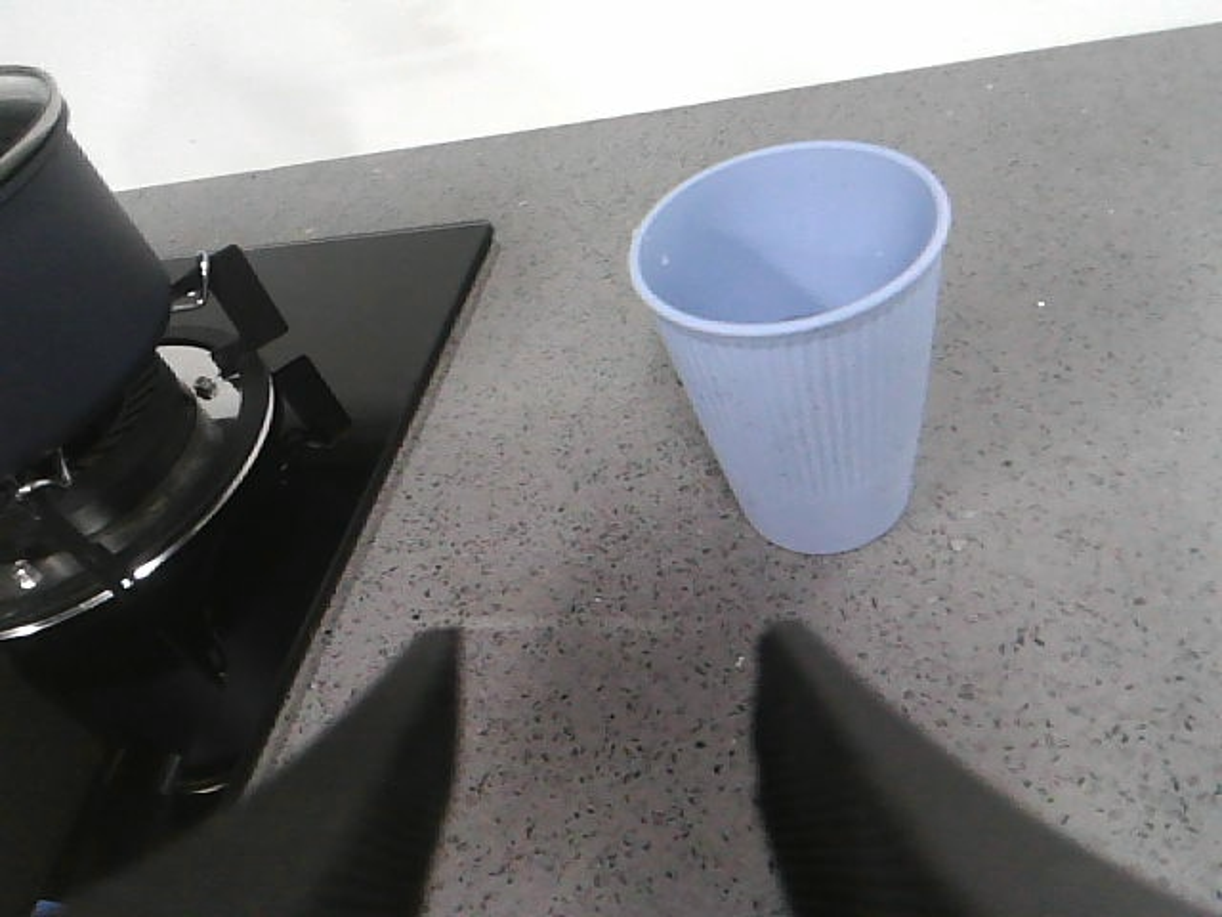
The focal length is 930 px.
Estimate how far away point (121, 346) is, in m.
0.356
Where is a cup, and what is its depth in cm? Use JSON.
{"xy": [804, 344], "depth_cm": 21.9}
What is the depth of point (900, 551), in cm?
29.7
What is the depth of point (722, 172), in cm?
27.0
